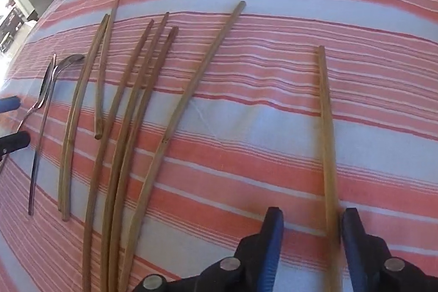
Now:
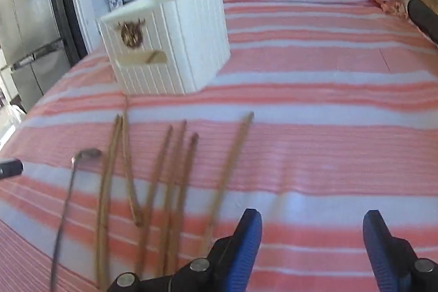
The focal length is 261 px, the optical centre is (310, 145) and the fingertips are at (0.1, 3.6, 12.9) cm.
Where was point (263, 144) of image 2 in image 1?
[248, 40]
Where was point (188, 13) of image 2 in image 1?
out of view
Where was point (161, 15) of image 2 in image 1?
out of view
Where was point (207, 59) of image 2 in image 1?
out of view
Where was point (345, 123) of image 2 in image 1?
[357, 23]
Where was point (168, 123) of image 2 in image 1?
[152, 17]
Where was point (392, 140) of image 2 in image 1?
[413, 56]
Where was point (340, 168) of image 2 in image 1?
[337, 81]
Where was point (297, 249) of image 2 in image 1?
[257, 185]
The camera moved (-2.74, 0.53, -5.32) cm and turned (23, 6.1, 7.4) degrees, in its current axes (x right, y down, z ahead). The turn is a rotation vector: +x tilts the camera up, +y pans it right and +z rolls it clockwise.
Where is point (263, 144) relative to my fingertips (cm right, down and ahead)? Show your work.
Same point in image 1: (248, 40)
Lens distortion: too large to triangulate
Depth by eye ≈ 23.7 cm
Right of the camera = (x - centre x) · depth / focal length = (263 - 310) · 23.7 / 261 = -4.3 cm
Down from the camera = (y - centre y) · depth / focal length = (144 - 145) · 23.7 / 261 = -0.1 cm
Offset = (right, down, depth) - fingertips = (-4.3, -0.1, 23.7) - (0.1, 3.6, 12.9) = (-4.4, -3.7, 10.8) cm
If I closed now, would that point be between the fingertips? no
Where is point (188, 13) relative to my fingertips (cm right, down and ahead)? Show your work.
Same point in image 1: out of view, so can't triangulate
Depth by eye ≈ 24.5 cm
Right of the camera ≈ -14.0 cm
Down from the camera ≈ -15.0 cm
Offset = (right, down, depth) - fingertips = (-14.0, -15.0, 24.5) - (0.1, 3.6, 12.9) = (-14.1, -18.6, 11.6) cm
If I closed now, would that point be between the fingertips? no
